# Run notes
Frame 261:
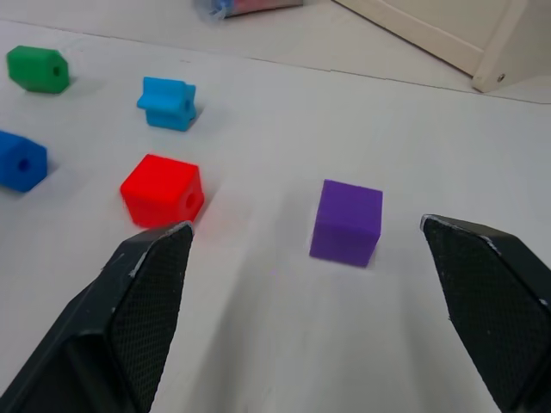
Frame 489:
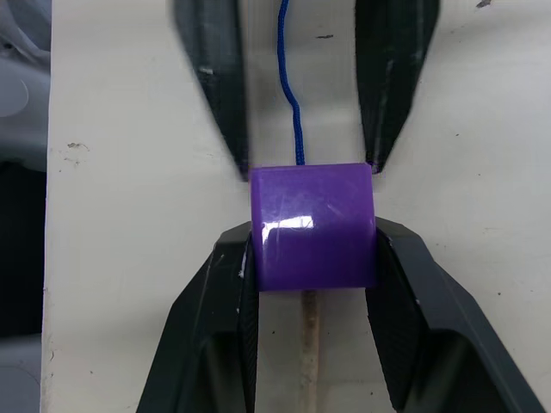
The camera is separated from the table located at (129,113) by 0.118 metres.
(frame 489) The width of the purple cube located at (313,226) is 0.029 metres.
